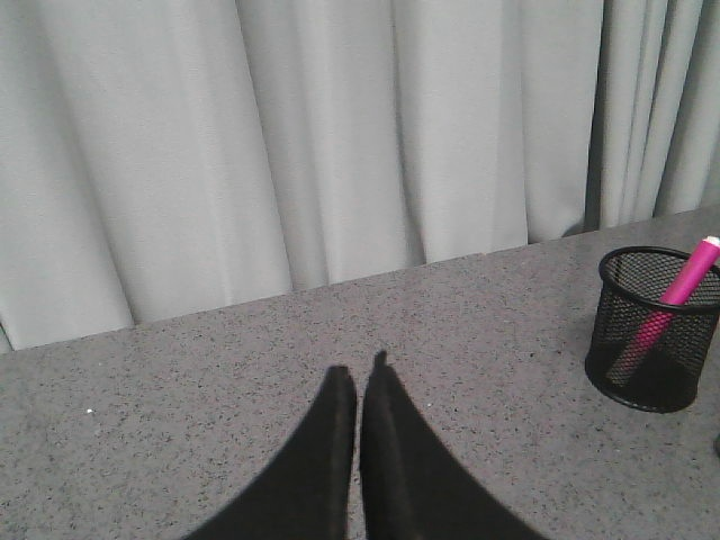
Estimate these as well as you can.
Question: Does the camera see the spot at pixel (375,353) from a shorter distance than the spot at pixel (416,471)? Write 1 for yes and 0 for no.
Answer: 0

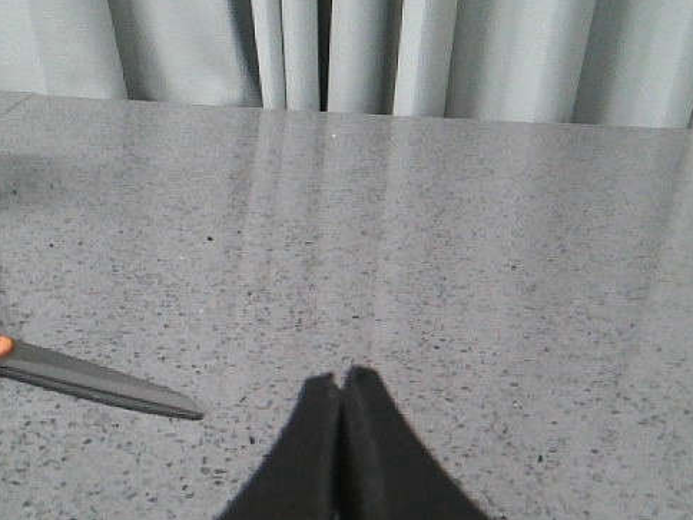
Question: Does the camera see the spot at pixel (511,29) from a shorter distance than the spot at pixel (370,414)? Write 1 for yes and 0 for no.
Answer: 0

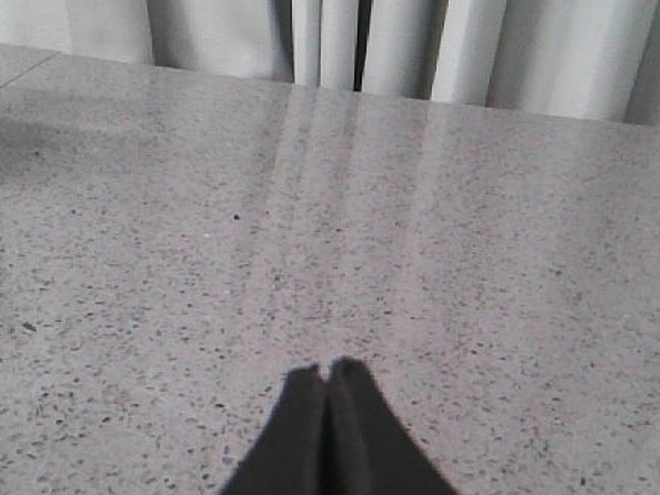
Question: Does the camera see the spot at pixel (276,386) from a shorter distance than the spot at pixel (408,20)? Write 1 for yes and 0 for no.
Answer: 1

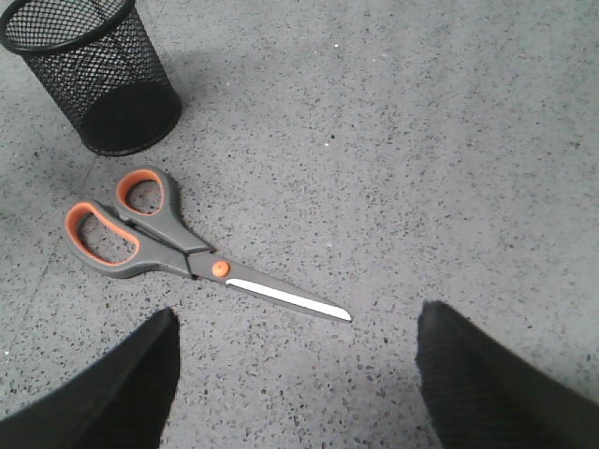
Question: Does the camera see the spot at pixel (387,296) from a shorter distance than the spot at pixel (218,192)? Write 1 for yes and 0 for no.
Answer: 1

